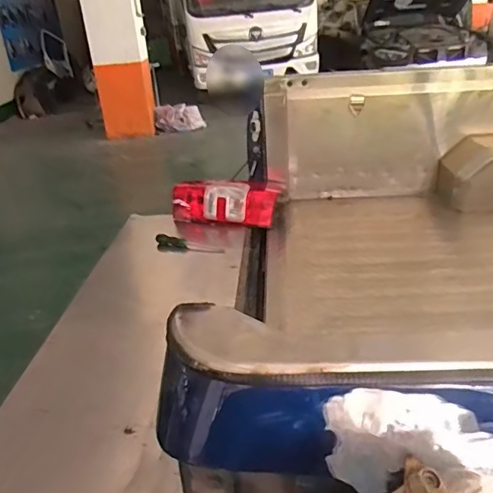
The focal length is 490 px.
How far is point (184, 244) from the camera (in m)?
1.663
